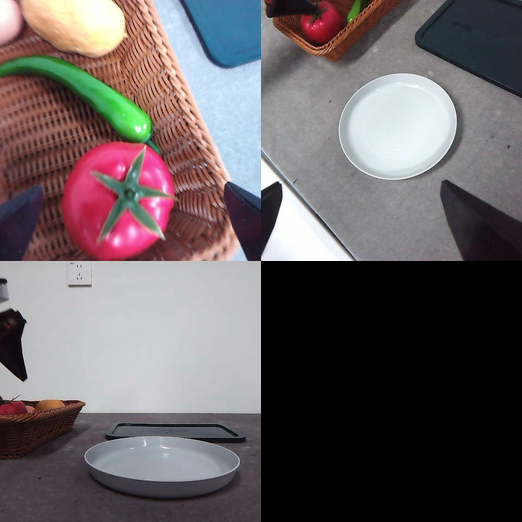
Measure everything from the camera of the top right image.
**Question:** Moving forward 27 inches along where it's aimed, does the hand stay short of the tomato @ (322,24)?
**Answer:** no

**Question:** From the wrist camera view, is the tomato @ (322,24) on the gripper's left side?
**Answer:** yes

